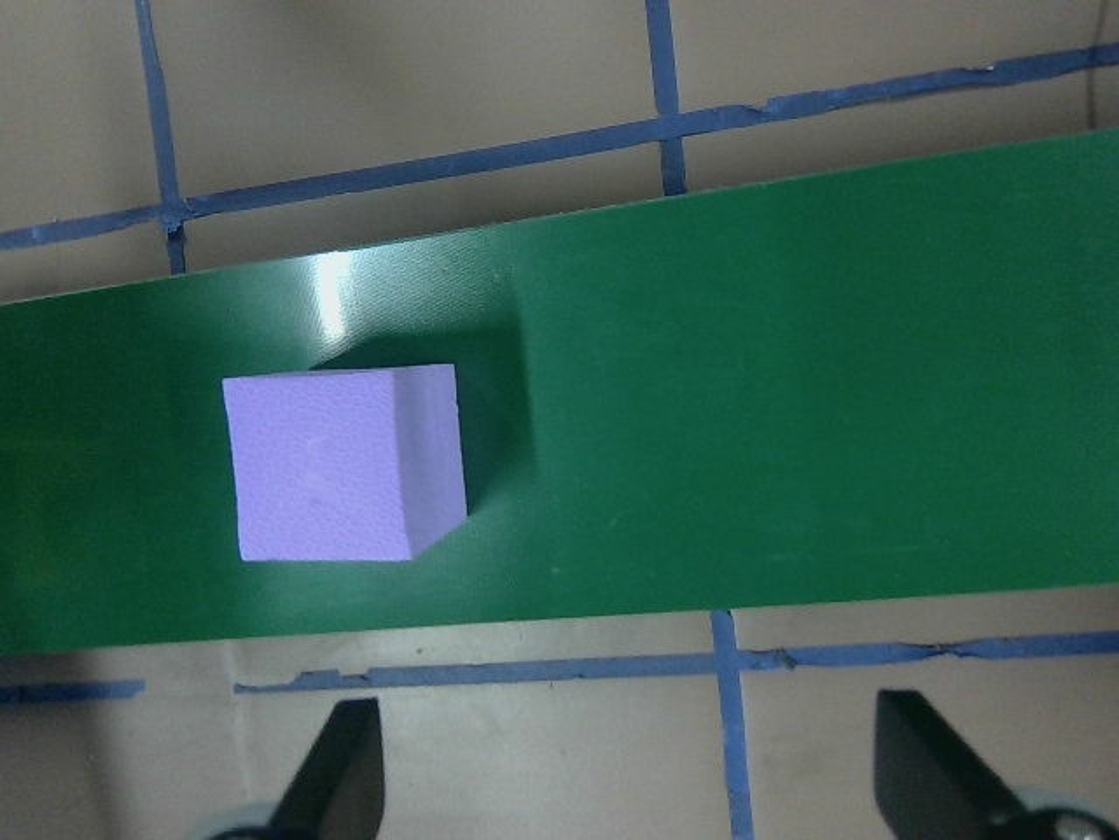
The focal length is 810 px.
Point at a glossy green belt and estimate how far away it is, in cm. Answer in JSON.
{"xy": [829, 385], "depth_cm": 28.4}
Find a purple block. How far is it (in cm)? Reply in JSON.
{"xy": [347, 459], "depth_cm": 25.2}
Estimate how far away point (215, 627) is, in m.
0.333
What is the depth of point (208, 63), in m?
0.384
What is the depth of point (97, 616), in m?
0.342
